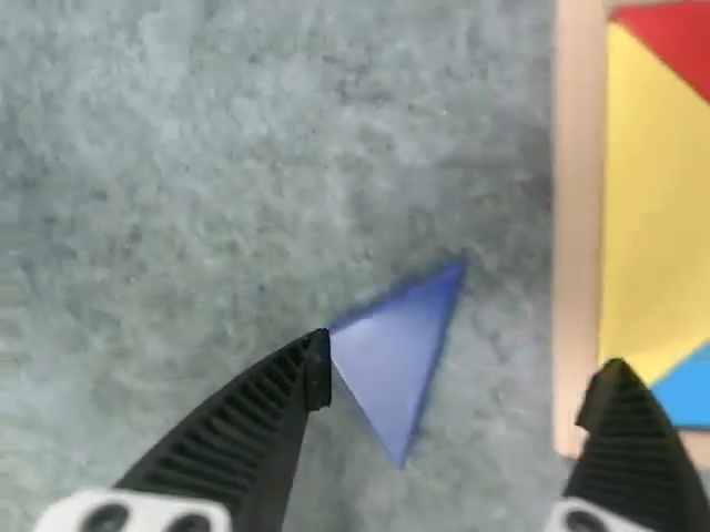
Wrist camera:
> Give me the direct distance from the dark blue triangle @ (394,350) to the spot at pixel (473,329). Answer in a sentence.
The segment joining the dark blue triangle @ (394,350) and the spot at pixel (473,329) has a length of 0.024 m.
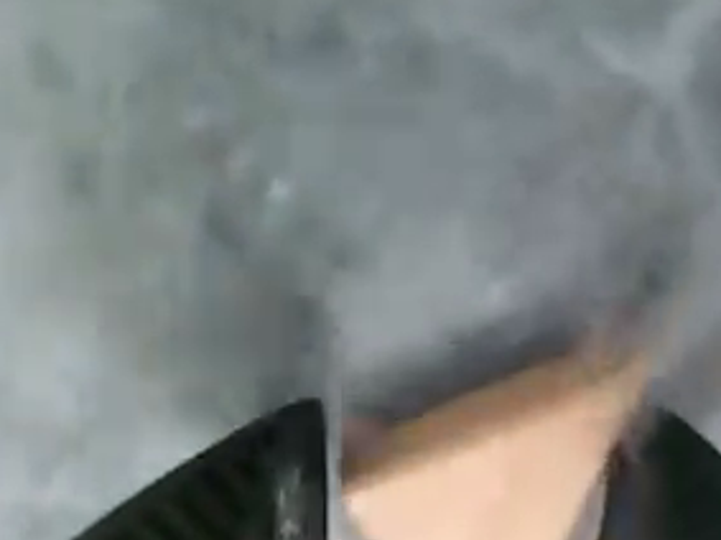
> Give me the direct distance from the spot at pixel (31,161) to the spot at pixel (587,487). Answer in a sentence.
The segment joining the spot at pixel (31,161) and the spot at pixel (587,487) has a length of 0.066 m.
